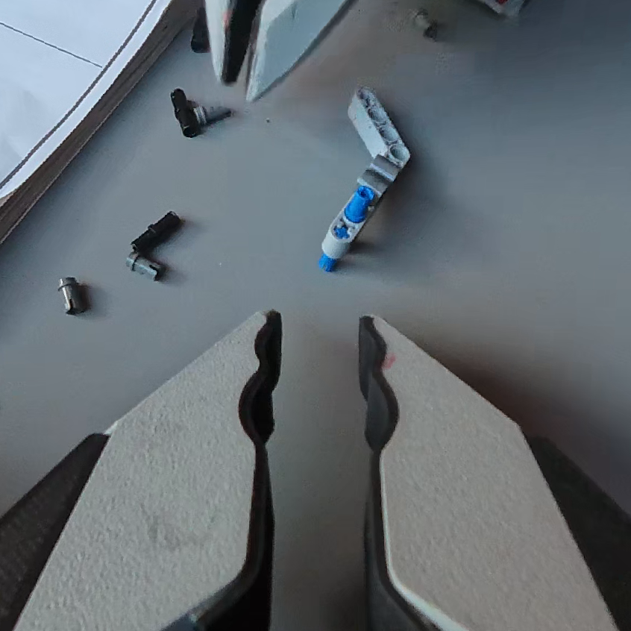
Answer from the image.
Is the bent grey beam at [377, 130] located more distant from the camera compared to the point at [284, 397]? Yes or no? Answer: yes
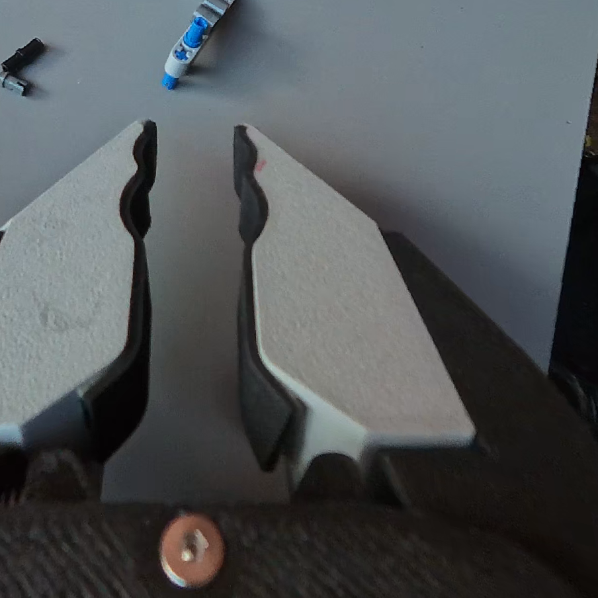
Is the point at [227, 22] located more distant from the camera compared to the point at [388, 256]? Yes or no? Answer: yes
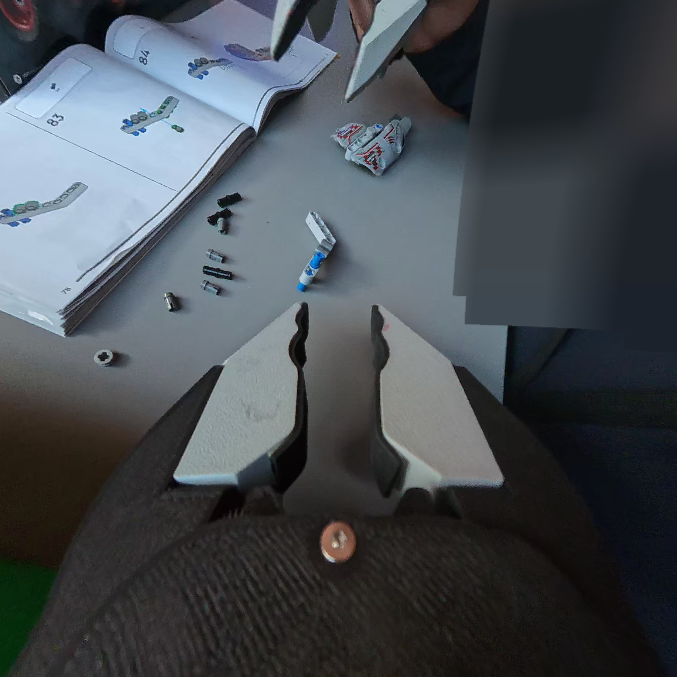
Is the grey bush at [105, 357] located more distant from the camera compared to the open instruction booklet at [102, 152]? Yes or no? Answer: no
